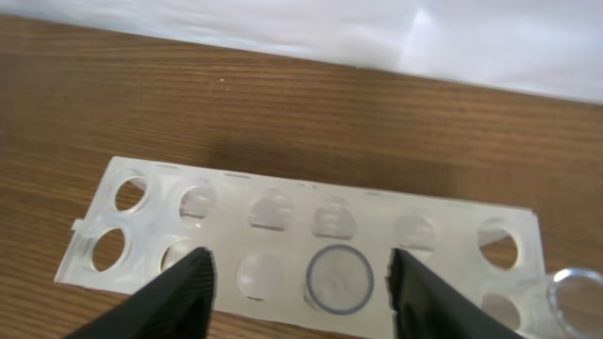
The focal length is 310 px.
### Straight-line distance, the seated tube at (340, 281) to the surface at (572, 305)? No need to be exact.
I get 17 cm.

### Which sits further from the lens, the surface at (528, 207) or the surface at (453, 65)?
The surface at (453, 65) is farther.

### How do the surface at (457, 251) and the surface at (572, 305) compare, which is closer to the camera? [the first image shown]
The surface at (457, 251), by the look of it.

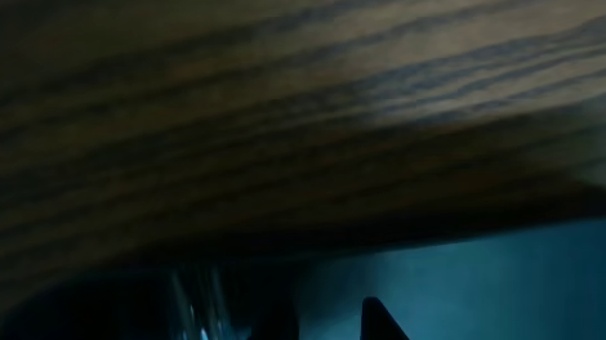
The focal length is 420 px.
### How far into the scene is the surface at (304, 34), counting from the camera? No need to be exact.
Looks like 12 cm.

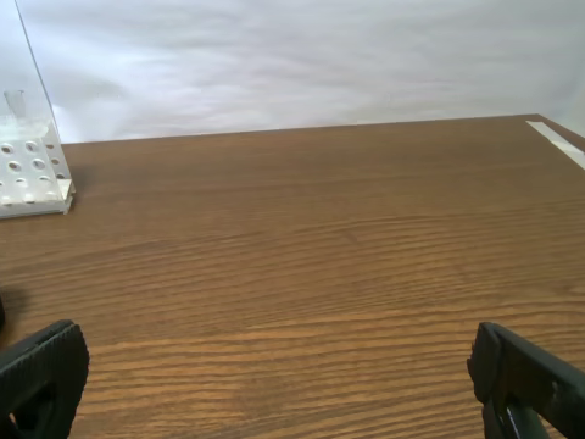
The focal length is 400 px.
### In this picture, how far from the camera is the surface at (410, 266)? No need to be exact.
Roughly 36 cm from the viewpoint.

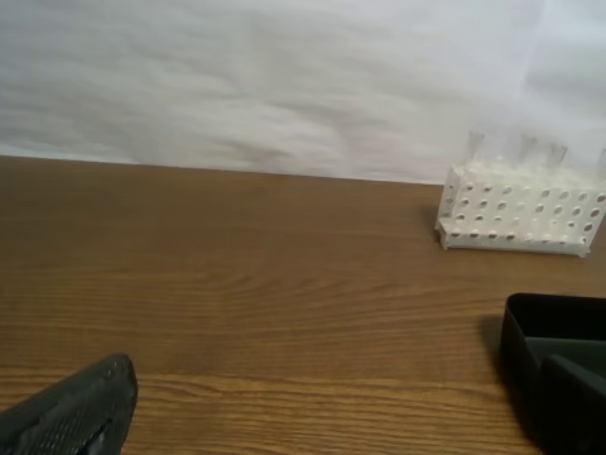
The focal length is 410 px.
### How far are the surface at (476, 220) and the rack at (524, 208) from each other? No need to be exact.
~5 cm

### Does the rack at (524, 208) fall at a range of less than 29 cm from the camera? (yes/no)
no

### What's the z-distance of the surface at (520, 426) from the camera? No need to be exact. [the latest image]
Approximately 27 cm.

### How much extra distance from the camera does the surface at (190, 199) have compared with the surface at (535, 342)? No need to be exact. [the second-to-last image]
It's 15 cm deeper.

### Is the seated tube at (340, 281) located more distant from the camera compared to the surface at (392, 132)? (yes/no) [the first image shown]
no

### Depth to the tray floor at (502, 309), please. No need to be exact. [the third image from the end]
Looks like 13 cm.

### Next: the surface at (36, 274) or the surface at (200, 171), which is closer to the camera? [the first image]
It's the surface at (200, 171).

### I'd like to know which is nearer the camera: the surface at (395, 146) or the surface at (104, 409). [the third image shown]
The surface at (104, 409).

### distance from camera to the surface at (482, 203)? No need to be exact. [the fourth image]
Roughly 43 cm from the viewpoint.

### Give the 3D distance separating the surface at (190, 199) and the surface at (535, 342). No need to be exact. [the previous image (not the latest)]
Best guess: 35 cm.

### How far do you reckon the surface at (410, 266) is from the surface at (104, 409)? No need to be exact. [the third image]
Looks like 27 cm.

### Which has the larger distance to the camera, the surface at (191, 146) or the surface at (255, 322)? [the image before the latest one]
Probably the surface at (191, 146).

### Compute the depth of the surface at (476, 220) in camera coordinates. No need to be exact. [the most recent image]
The surface at (476, 220) sits about 44 cm away.

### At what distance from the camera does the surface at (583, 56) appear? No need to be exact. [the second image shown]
Close to 13 cm.

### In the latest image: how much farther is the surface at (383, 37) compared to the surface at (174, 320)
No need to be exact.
Looks like 18 cm.

